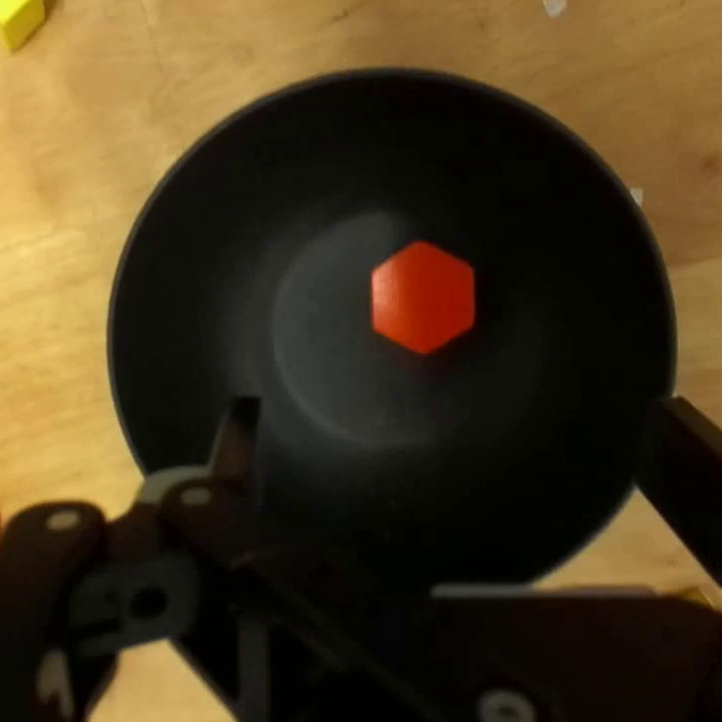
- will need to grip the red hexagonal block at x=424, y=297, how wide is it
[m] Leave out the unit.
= 0.034
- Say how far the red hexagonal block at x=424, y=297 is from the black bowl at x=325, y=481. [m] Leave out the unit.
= 0.086
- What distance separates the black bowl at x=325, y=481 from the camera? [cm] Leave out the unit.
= 28.6
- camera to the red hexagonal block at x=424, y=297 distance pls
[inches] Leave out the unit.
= 9.7
